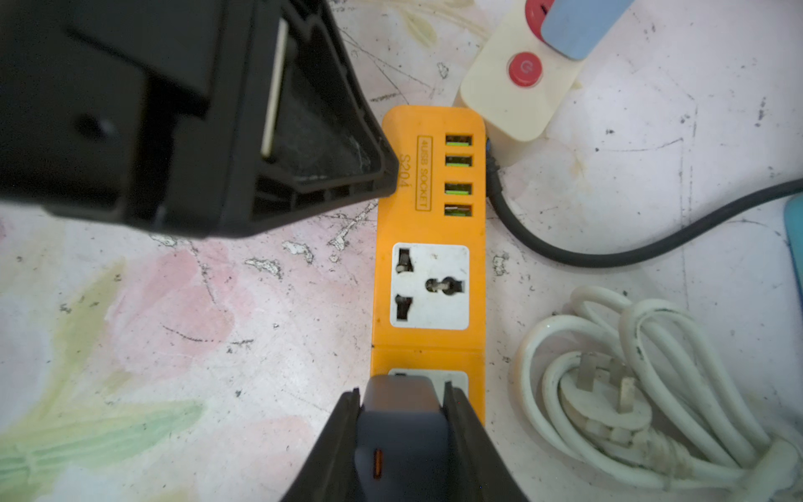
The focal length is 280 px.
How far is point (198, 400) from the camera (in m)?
0.14
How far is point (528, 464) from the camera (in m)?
0.14
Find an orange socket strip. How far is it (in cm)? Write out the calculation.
Pixel: (430, 225)
Edges: (376, 263), (484, 265)
Size in pixels = sqrt((484 - 376)^2 + (265 - 263)^2) = 108 px
Actual size ≈ 4.8 cm
Distance = focal length * actual size / size in pixels = 280 * 4.8 / 108 = 12.4 cm
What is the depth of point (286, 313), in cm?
14.8
